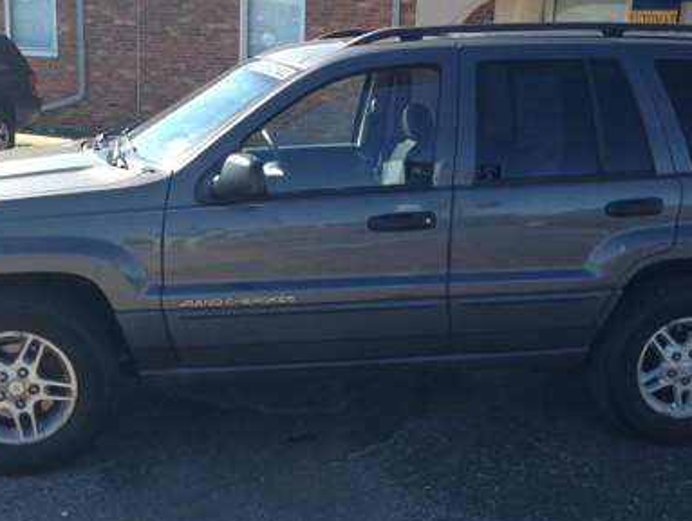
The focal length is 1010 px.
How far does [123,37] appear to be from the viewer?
17.8 meters

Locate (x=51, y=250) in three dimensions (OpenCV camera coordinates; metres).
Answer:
(-1.21, -0.04, 4.18)

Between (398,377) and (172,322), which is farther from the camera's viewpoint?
(398,377)

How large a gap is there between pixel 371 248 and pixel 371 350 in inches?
19.2

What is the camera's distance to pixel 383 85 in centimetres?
464

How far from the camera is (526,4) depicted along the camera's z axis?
1399 cm

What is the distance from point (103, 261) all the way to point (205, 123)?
2.84 ft

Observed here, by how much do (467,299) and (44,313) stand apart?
6.03ft

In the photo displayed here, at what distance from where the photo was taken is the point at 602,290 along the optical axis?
4.65 m

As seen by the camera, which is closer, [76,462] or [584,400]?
[76,462]

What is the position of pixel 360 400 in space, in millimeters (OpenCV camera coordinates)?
(77, 746, 5346)

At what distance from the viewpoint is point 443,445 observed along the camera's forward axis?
4770 millimetres

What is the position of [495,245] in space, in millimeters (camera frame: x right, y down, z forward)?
(670, -67, 4515)

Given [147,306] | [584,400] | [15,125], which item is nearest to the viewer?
[147,306]

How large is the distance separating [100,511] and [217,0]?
14.0 meters

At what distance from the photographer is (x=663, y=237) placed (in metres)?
4.65

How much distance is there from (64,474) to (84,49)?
49.0 feet

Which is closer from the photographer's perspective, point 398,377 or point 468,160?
point 468,160

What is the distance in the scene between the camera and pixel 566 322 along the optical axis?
469cm

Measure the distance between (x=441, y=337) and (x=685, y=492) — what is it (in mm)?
1259

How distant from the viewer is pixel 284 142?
4.56m

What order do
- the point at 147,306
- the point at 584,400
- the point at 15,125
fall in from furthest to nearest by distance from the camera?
1. the point at 15,125
2. the point at 584,400
3. the point at 147,306

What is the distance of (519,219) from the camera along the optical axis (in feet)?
14.8
